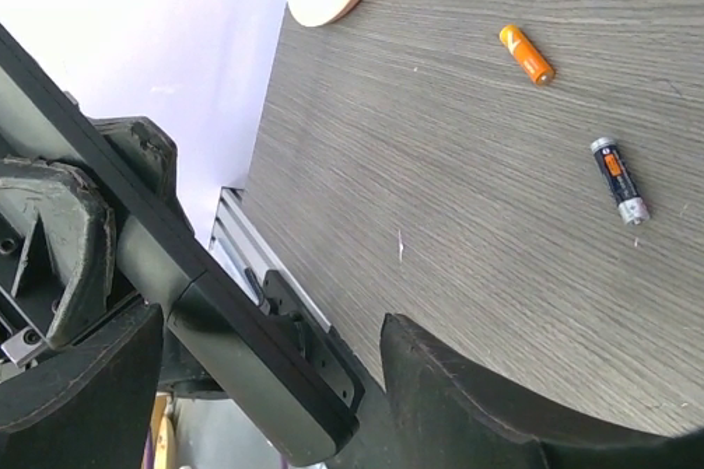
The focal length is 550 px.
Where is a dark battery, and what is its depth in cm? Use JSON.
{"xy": [631, 206], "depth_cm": 23.3}
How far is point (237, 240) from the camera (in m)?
0.679
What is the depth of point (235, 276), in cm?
67.7
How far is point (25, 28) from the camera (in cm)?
57.5
